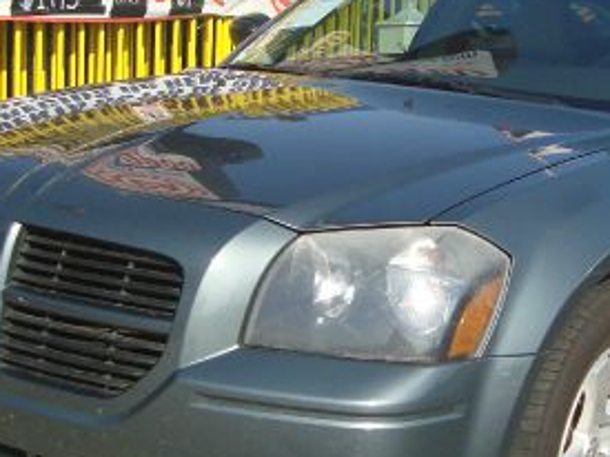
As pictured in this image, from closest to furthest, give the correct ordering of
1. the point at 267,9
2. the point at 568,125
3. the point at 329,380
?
1. the point at 329,380
2. the point at 568,125
3. the point at 267,9

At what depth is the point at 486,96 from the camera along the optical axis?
4.05 m

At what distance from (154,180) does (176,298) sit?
0.36 metres

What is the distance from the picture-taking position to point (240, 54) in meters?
4.96

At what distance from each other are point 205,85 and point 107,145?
0.94 m

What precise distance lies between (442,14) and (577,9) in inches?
19.7

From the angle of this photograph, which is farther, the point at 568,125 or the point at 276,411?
the point at 568,125

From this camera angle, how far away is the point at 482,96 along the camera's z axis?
159 inches

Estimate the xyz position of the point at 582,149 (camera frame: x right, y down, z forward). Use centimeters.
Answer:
(71, -20, 348)

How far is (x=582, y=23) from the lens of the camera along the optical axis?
432 cm

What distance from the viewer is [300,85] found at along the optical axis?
4269mm

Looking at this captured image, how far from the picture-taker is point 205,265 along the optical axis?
285 centimetres

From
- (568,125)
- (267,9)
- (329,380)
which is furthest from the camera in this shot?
(267,9)

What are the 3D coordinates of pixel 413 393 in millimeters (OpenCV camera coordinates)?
(221, 336, 2784)

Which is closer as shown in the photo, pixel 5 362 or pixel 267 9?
pixel 5 362

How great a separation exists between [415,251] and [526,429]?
473 mm

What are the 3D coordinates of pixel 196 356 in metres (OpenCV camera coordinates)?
(-0.22, 0.26, 2.83)

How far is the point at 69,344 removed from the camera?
2990 mm

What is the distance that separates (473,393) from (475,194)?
47 centimetres

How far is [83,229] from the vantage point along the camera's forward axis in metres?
3.00

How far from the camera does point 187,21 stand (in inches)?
335

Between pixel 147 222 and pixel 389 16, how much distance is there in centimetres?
207
